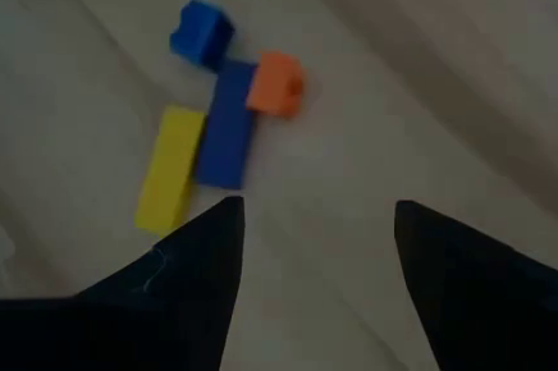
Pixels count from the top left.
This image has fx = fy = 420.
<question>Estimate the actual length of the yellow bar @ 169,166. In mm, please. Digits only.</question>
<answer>76</answer>
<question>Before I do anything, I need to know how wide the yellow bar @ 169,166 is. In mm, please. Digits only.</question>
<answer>27</answer>
